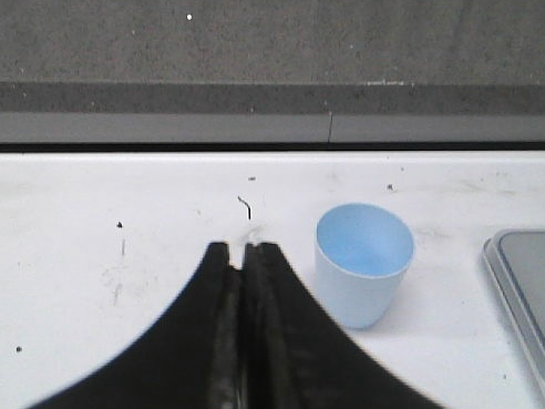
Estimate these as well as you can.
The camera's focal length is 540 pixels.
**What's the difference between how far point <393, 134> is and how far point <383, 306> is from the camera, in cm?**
17.2 cm.

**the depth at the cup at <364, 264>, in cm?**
48.7 cm.

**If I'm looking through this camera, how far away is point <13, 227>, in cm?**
52.4 cm.

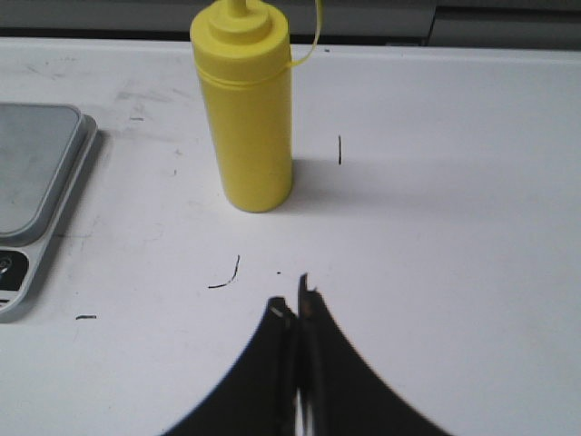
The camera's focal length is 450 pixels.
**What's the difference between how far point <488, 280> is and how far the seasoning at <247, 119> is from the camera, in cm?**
5.7 cm.

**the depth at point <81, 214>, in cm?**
39.2 cm.

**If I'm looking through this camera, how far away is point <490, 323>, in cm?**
33.2 cm.

